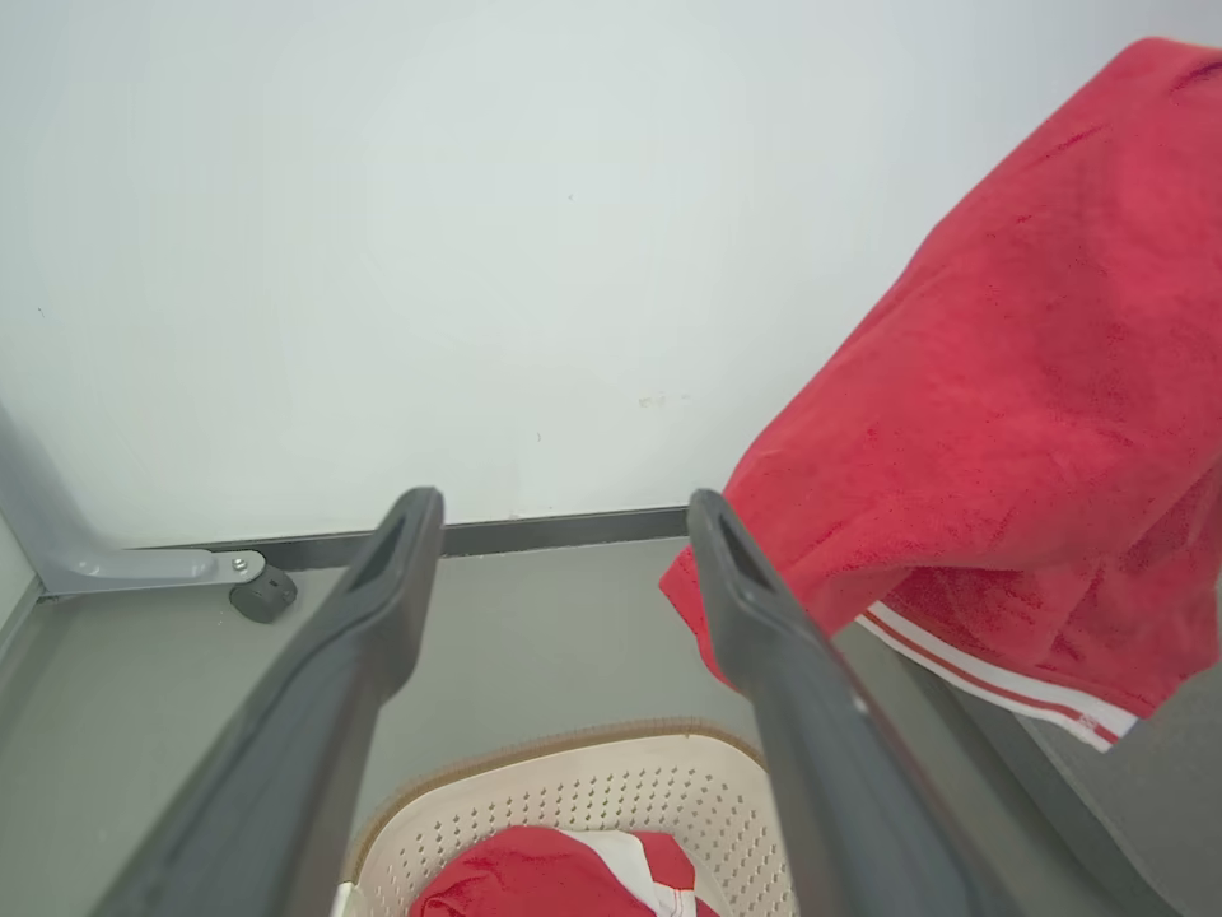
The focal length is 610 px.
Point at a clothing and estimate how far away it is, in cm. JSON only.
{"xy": [537, 870], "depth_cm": 43.0}
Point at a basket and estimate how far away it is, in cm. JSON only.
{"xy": [667, 778], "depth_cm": 45.3}
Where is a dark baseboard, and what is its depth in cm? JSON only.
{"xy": [311, 552], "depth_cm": 68.4}
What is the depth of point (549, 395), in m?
0.633
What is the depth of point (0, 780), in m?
0.482
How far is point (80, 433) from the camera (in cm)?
54.8
